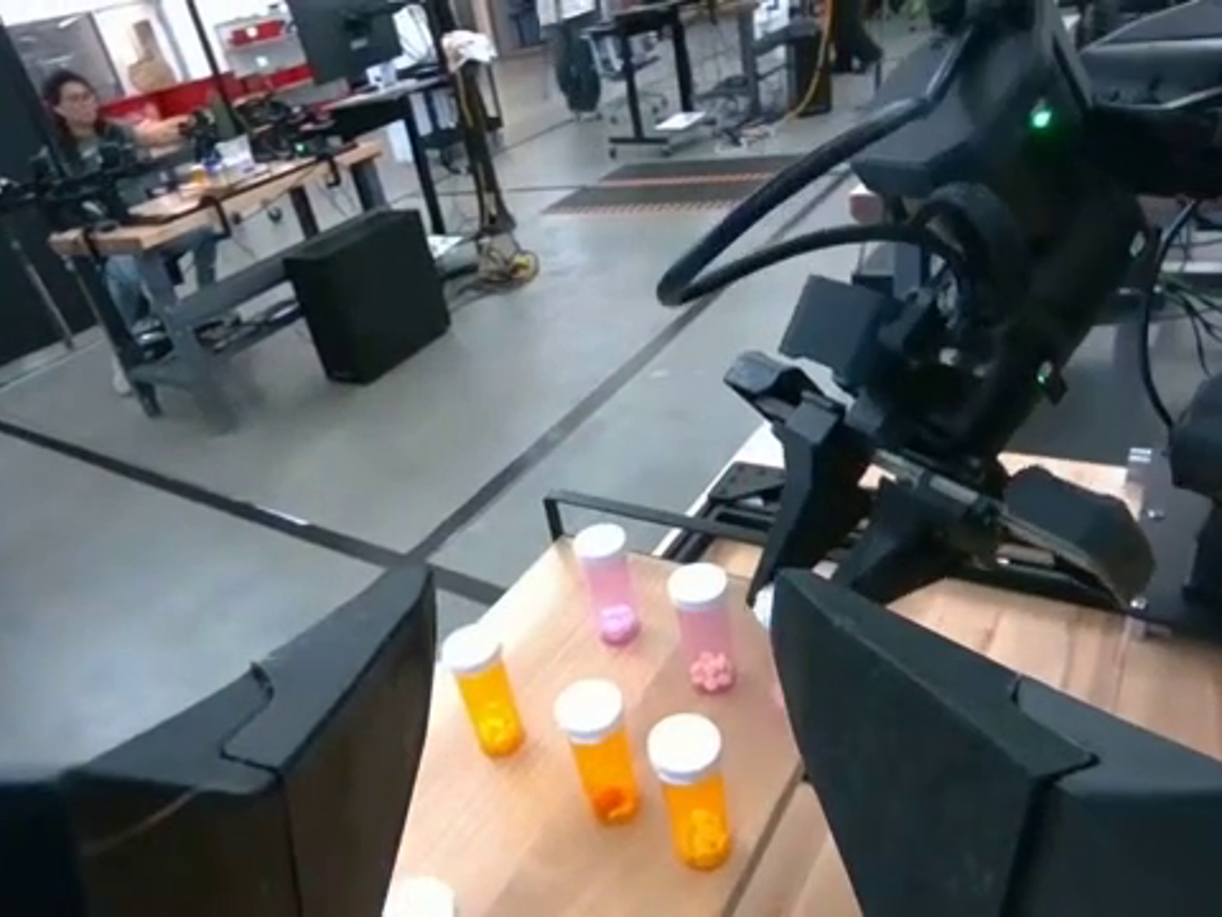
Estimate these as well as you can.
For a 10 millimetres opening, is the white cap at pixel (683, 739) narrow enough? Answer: no
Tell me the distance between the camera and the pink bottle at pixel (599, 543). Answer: around 425 millimetres
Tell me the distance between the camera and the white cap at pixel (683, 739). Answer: around 300 millimetres
